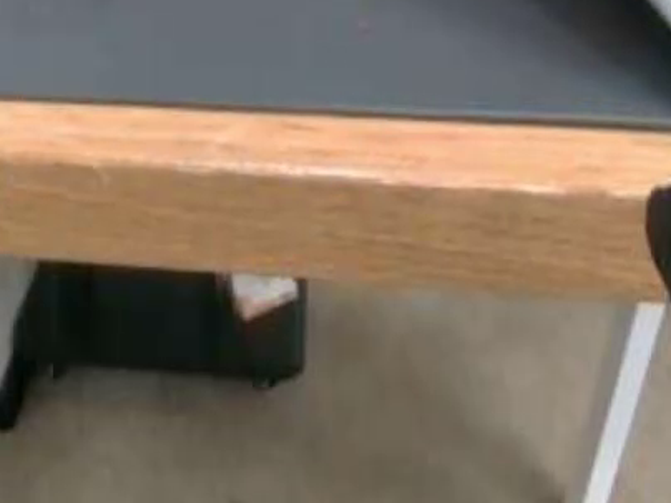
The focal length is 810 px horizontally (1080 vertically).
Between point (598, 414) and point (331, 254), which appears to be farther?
point (598, 414)

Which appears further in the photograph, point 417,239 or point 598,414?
point 598,414

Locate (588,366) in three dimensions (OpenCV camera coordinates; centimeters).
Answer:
(41.2, 14.0, 137.7)

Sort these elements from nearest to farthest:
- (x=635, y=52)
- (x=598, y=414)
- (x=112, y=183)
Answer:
(x=112, y=183)
(x=635, y=52)
(x=598, y=414)

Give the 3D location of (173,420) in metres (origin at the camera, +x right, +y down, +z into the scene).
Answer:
(-0.252, 0.196, 1.240)

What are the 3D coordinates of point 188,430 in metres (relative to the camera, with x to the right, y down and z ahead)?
(-0.228, 0.206, 1.234)

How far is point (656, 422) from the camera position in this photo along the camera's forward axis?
1.31m

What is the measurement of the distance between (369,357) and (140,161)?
3.857 feet

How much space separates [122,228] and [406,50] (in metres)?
0.09

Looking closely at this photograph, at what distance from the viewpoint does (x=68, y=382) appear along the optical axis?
127.4 centimetres

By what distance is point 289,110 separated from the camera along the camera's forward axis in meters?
0.21

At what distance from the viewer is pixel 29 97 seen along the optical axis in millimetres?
209

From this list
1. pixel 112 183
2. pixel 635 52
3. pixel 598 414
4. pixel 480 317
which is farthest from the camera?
pixel 480 317

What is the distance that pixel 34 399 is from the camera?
49.46 inches

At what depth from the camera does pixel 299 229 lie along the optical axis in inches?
8.08

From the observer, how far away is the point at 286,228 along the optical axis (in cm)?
20.5

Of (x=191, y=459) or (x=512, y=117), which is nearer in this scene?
(x=512, y=117)

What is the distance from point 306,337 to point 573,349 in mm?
450

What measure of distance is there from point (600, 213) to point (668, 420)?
1.22 metres

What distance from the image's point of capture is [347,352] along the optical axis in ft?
4.46

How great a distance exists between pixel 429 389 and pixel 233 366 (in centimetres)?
31.5

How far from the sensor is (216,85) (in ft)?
0.71
